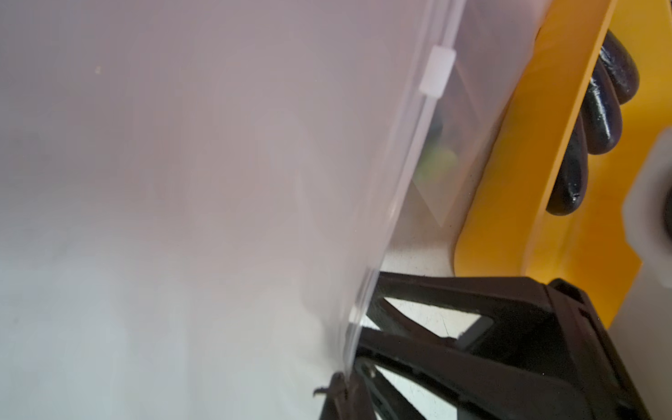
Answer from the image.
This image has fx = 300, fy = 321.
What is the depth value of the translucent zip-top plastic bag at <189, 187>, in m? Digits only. 0.153
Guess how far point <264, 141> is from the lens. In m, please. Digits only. 0.170
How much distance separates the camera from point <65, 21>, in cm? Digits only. 12.5
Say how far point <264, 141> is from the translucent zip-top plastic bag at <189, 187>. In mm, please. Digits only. 45
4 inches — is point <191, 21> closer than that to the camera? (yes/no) No
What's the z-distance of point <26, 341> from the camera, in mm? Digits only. 127
